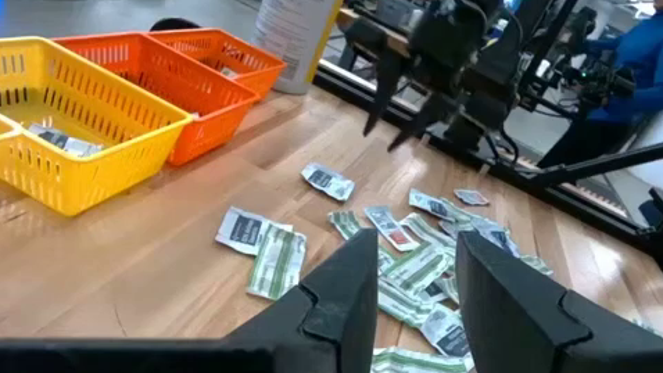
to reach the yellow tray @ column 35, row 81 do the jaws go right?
Nope.
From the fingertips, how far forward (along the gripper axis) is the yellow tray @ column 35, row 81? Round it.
28 centimeters.
